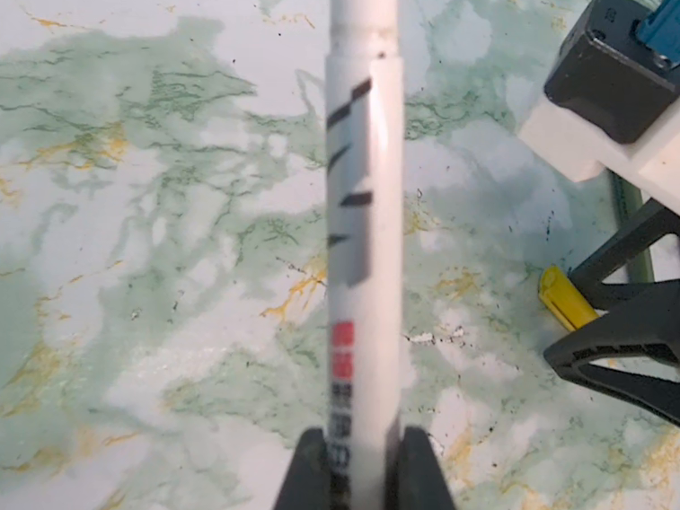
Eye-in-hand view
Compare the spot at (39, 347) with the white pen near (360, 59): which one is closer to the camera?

Pretty sure it's the white pen near (360, 59).

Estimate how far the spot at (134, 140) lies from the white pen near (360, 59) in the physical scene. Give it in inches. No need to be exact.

approx 6 in

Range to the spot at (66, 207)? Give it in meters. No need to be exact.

About 0.18 m from the camera.

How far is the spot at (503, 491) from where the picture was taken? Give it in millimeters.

249 mm.

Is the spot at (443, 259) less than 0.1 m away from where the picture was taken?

no

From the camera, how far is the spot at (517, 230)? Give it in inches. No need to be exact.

11 in or so.

